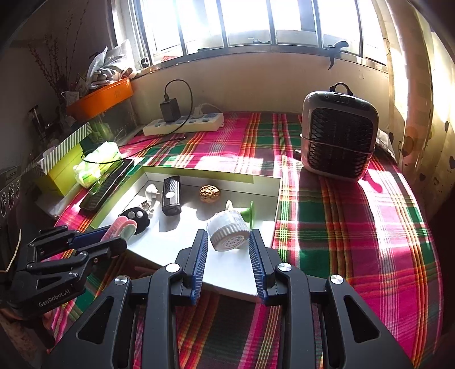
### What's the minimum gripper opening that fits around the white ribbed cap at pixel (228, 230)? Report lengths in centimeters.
2.6 centimeters

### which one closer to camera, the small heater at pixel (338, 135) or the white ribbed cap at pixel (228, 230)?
The white ribbed cap

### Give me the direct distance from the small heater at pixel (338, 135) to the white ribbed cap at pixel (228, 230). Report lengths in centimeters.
20.2 centimeters

